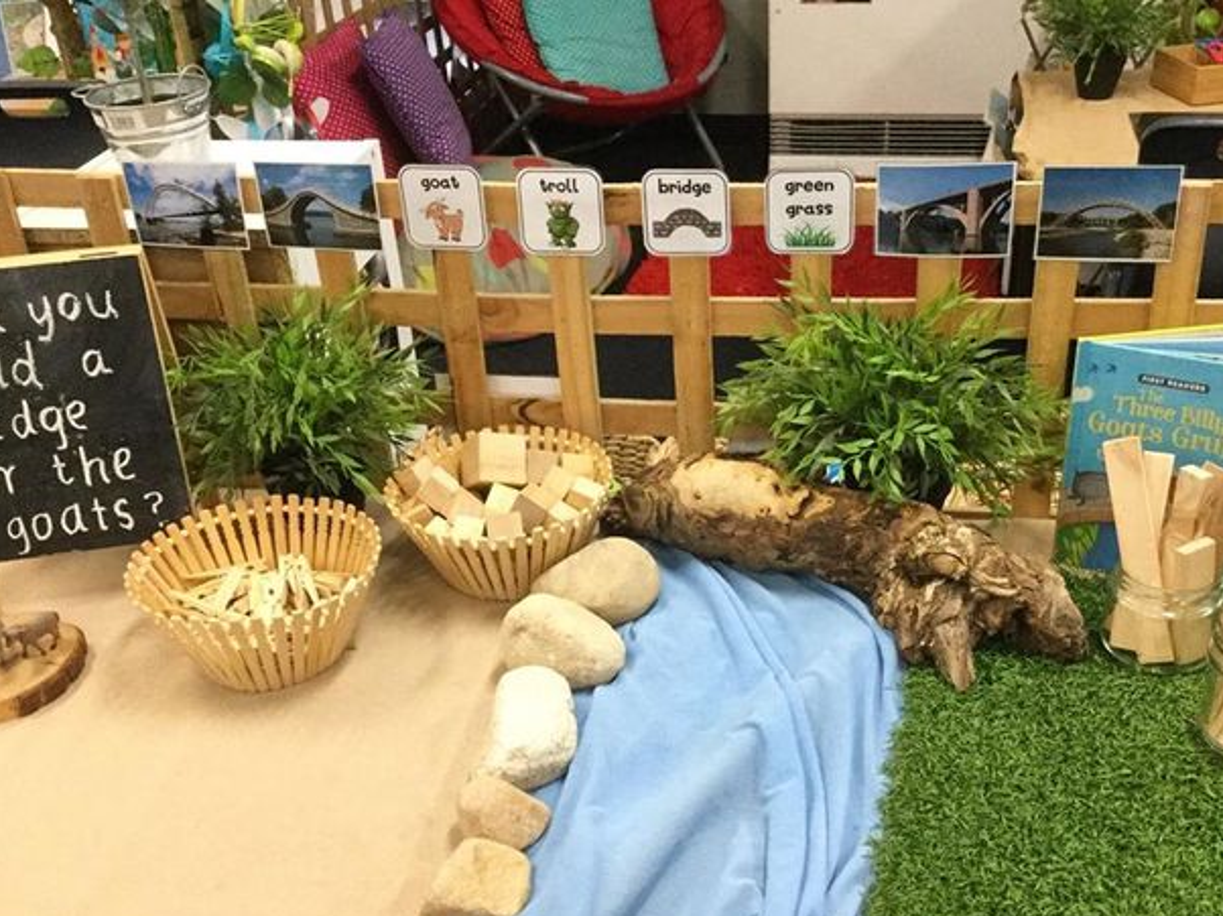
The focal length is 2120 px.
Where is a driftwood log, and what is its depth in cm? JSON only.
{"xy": [860, 555], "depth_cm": 174.8}
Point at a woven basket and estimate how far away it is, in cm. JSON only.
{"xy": [265, 543], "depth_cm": 180.6}
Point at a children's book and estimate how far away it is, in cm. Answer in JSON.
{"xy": [1165, 417], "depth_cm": 169.9}
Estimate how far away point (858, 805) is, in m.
1.583
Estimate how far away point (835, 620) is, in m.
1.745
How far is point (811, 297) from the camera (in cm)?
175.9
